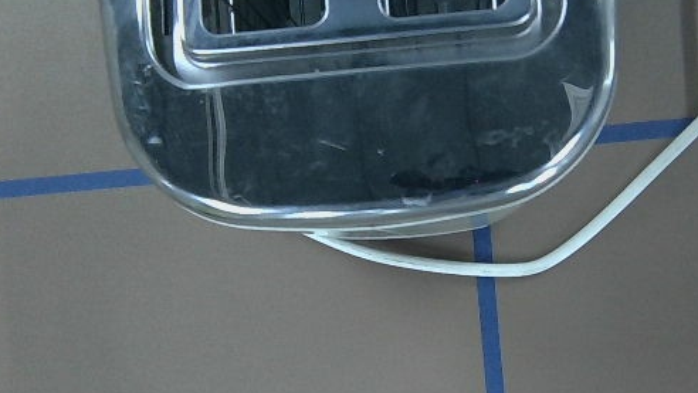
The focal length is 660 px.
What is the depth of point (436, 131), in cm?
19.0
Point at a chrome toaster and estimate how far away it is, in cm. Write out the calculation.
Pixel: (352, 48)
Edges: (111, 80), (615, 80)
Span in the image = 615 - 111 = 504 px
Physical span: about 15.0 cm
Depth = focal length * physical span / span in the image = 660 * 15.0 / 504 = 19.6 cm
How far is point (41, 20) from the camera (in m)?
0.395
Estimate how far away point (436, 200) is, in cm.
19.2
